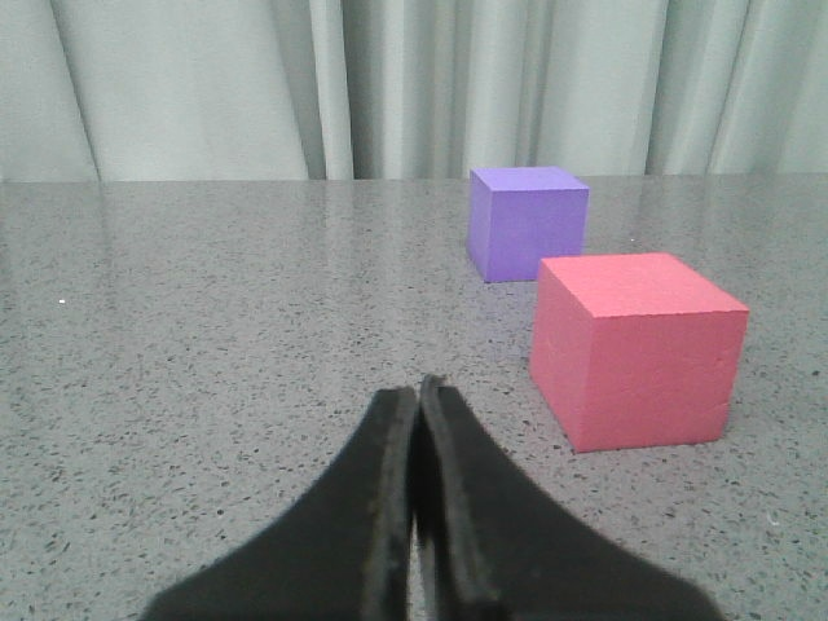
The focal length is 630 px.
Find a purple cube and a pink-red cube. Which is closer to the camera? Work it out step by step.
Purple cube: pixel (525, 221), depth ≈ 38.5 cm
Pink-red cube: pixel (635, 349), depth ≈ 23.1 cm
Comparison: 23.1 < 38.5
Closer: pink-red cube
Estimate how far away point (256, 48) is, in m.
0.58
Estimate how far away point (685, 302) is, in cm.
23.5
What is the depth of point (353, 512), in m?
0.07
